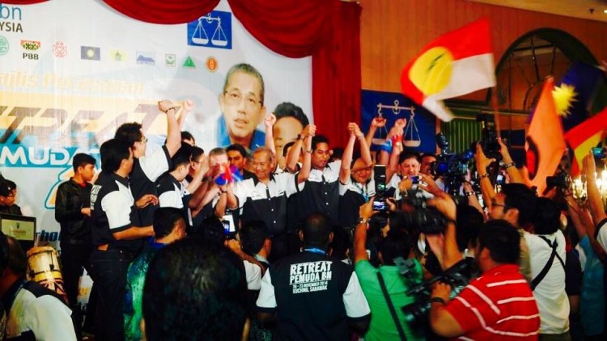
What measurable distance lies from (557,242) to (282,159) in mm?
4788

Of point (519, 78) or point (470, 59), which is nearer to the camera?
point (470, 59)

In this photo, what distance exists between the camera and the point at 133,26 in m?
7.82

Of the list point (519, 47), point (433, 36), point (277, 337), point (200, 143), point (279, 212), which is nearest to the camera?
point (277, 337)

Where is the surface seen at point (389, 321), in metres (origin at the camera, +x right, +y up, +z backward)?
(0.44, -0.77, -3.73)

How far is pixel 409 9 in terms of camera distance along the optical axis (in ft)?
33.6

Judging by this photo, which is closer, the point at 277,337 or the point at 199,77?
the point at 277,337

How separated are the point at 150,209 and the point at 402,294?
2.21 meters

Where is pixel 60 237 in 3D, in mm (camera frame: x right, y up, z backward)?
(-2322, -637, -6996)

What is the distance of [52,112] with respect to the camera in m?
7.23

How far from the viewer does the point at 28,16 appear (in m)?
7.19

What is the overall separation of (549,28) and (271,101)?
17.9 ft

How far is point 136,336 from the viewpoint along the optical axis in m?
3.81

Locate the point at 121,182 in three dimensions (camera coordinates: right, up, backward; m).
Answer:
(-1.24, -0.08, -4.99)

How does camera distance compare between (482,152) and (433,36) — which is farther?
(433,36)

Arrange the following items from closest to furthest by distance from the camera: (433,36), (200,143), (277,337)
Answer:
(277,337) < (200,143) < (433,36)

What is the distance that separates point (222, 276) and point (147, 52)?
21.8 feet

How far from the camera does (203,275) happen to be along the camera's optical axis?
1581mm

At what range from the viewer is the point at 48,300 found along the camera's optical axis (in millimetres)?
2701

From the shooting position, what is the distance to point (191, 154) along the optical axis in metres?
6.35

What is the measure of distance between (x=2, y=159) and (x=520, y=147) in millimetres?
8407

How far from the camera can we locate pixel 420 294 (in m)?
2.99

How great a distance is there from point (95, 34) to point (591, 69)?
26.8 ft
